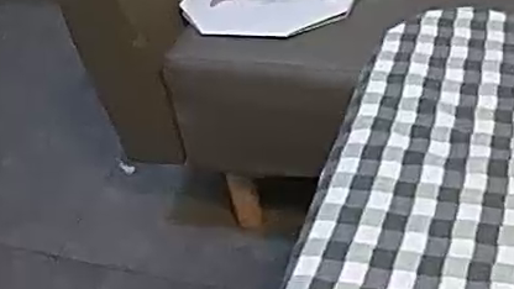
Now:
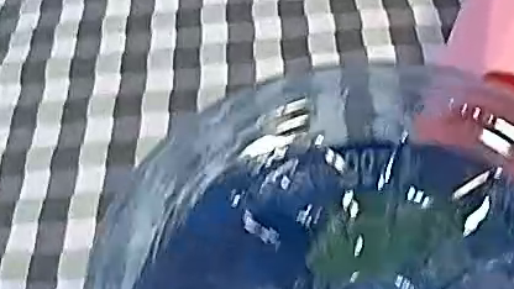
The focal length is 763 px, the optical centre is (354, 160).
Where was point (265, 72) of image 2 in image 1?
out of view
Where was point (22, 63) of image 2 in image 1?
out of view
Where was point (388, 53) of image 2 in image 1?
out of view
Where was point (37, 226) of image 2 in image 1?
out of view
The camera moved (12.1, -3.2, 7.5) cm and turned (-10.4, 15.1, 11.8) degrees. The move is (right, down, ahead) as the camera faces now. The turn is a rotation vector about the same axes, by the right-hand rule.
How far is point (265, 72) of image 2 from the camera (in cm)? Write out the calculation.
Match in image 1: out of view, so can't triangulate
Estimated depth ≈ 25.1 cm
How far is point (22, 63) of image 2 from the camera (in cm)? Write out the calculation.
Match in image 1: out of view, so can't triangulate
Estimated depth ≈ 25.5 cm
